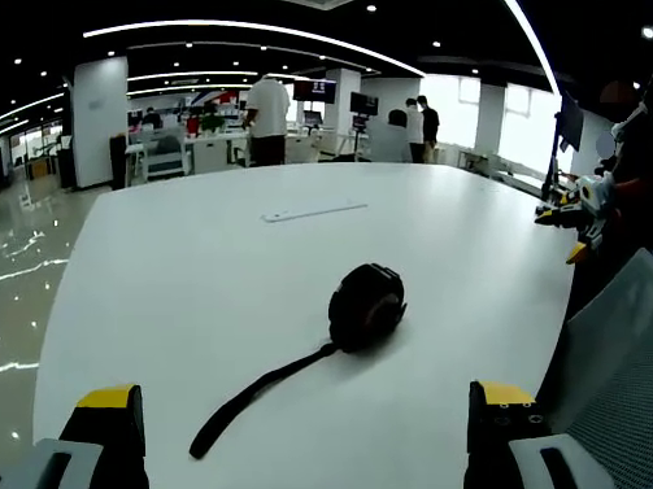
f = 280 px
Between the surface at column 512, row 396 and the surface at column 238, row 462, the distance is 20.4 centimetres.
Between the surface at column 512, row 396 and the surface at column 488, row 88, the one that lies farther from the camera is the surface at column 488, row 88.
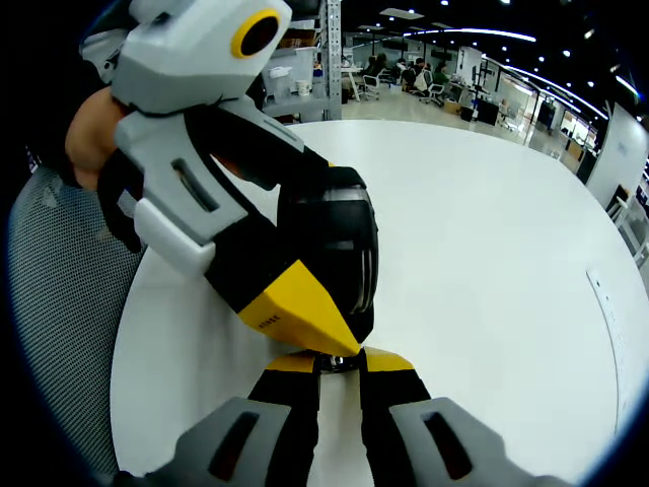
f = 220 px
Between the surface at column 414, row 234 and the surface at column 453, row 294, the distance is 6.7 centimetres.
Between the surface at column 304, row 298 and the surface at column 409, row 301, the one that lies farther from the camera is the surface at column 409, row 301.
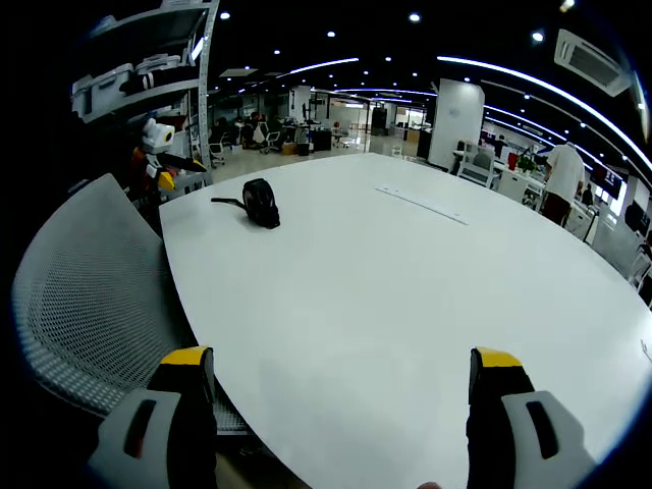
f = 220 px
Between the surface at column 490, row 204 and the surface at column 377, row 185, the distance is 47.7 centimetres.
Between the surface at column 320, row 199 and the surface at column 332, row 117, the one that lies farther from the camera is the surface at column 332, row 117.
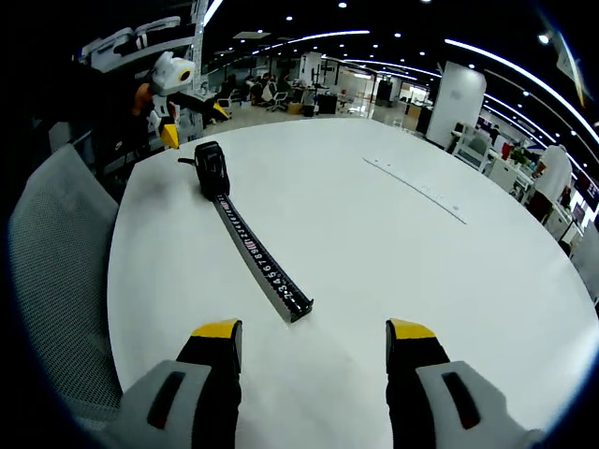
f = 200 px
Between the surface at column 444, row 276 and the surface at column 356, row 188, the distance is 22.2 centimetres.
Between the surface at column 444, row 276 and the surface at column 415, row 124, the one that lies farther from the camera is the surface at column 415, row 124.
